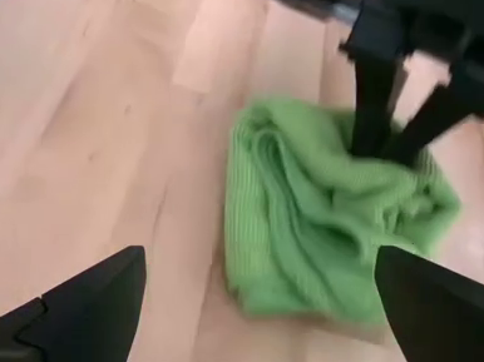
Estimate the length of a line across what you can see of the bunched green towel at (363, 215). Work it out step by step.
Actual span ~ 11.7 cm
Edge pixels: (224, 201), (449, 225)
Span in the image = sqrt((449 - 224)**2 + (225 - 201)**2) = 226 px
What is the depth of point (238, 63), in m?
0.257
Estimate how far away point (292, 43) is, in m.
0.284
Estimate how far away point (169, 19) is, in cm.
25.5
